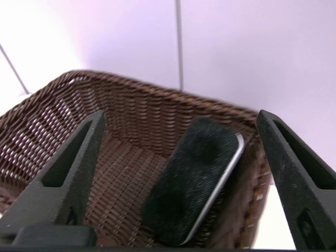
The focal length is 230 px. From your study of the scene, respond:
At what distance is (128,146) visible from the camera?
35.0 centimetres

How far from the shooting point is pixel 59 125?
32.7cm

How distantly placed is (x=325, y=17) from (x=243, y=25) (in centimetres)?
5.6

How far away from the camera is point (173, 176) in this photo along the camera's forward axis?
0.23 meters

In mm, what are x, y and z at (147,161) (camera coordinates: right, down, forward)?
(-30, 51, 326)

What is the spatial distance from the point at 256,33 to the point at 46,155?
29.9 centimetres

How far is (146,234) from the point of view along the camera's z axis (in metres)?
0.25

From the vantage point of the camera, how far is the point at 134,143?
13.76 inches

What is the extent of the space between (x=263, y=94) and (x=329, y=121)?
0.199 feet

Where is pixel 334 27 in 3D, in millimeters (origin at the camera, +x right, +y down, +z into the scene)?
(117, -69, 163)

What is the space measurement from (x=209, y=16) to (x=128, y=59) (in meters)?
0.12

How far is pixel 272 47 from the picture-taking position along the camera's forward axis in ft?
0.63

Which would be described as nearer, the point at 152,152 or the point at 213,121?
the point at 213,121

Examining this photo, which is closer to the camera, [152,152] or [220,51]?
[220,51]

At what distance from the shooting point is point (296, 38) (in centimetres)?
17.9

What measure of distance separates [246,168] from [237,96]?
7.4cm

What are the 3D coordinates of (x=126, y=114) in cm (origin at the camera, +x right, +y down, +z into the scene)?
(-5.9, -1.7, 32.5)

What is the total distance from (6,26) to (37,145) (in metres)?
0.24

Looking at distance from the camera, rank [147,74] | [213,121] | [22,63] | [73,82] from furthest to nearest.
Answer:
[22,63] > [73,82] > [147,74] > [213,121]

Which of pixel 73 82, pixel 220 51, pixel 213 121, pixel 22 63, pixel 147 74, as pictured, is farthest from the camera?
pixel 22 63

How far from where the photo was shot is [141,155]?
0.34 meters

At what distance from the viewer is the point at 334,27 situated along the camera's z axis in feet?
0.54

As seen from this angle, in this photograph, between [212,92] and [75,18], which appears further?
[75,18]
